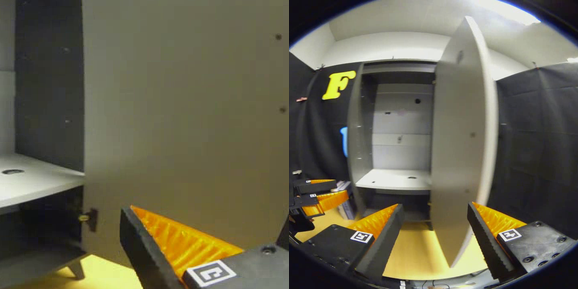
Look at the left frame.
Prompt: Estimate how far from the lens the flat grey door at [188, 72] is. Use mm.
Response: Its depth is about 371 millimeters.

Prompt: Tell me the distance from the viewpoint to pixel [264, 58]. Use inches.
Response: It's about 12.4 inches away.

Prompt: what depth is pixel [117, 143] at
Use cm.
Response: Depth: 46.5 centimeters.

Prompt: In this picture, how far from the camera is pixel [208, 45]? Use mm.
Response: Around 346 millimeters.

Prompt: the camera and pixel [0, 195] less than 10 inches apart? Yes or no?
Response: No.

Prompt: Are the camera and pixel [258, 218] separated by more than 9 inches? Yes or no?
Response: Yes.

